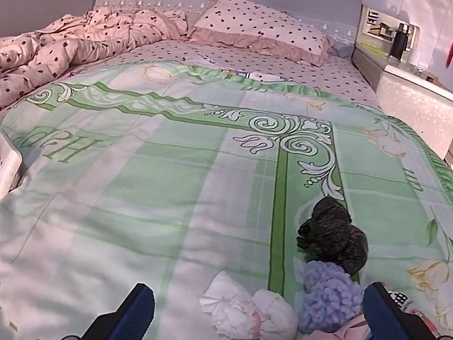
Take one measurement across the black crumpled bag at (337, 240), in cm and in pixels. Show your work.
Actual span ~ 7.4 cm
Edge pixels: (307, 219), (366, 261)
Apparent span = sqrt((366 - 307)**2 + (261 - 219)**2) = 72 px
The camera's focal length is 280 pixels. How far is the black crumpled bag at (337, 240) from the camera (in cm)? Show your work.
Distance = focal length * actual span / apparent span = 280 * 7.4 / 72 = 28.8 cm
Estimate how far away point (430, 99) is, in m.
1.016
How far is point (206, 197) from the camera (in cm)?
34.4
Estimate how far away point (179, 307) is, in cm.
23.1
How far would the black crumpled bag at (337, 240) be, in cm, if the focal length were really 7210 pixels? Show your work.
Distance = focal length * actual span / apparent span = 7210 * 7.4 / 72 = 741.0 cm
